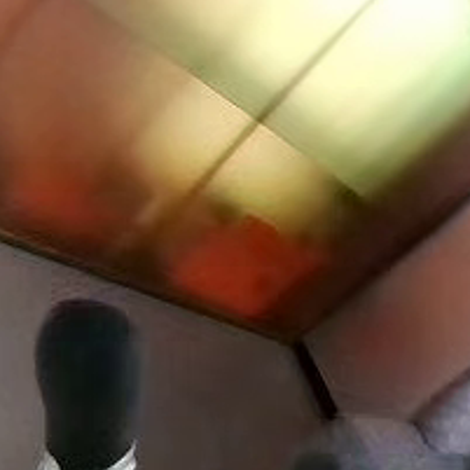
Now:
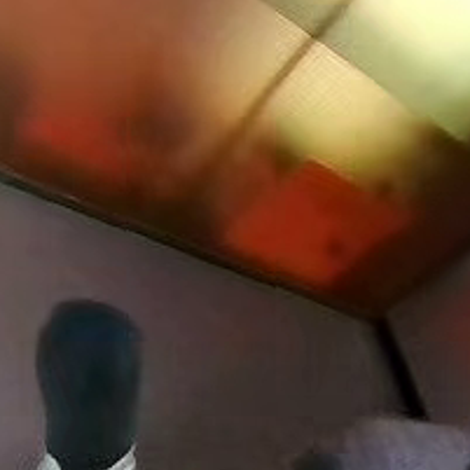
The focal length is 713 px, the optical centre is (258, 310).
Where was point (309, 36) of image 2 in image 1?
[254, 119]
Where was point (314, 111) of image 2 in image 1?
[253, 176]
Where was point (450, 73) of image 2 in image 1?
[358, 148]
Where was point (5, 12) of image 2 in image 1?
[13, 103]
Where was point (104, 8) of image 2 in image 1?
[94, 100]
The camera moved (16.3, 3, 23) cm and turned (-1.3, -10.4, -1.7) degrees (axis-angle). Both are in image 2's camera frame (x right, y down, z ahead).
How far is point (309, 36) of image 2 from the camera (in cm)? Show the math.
Same point in image 1: (254, 119)
Lens distortion: small
With the camera's turn undone = (254, 119) rotated by (1.3, 10.4, 1.7) degrees = (391, 100)
Parallax in x = 391 - 309 = 82 px
Pixels from centre = 391 - 258 = 133 px
Depth = (focal length * move right - pixels from centre * move ahead) / parallax = (713 * 16.3 - 133 * 23) / 82 = (11621.9 - 3059) / 82 = 8562.9 / 82 = 104.4 cm
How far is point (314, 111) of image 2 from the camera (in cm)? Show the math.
Same point in image 1: (253, 176)
Lens distortion: small
With the camera's turn undone = (253, 176) rotated by (1.3, 10.4, 1.7) degrees = (388, 159)
Parallax in x = 388 - 314 = 74 px
Pixels from centre = 388 - 258 = 130 px
Depth = (focal length * move right - pixels from centre * move ahead) / parallax = (713 * 16.3 - 130 * 23) / 74 = (11621.9 - 2990) / 74 = 8631.9 / 74 = 116.6 cm
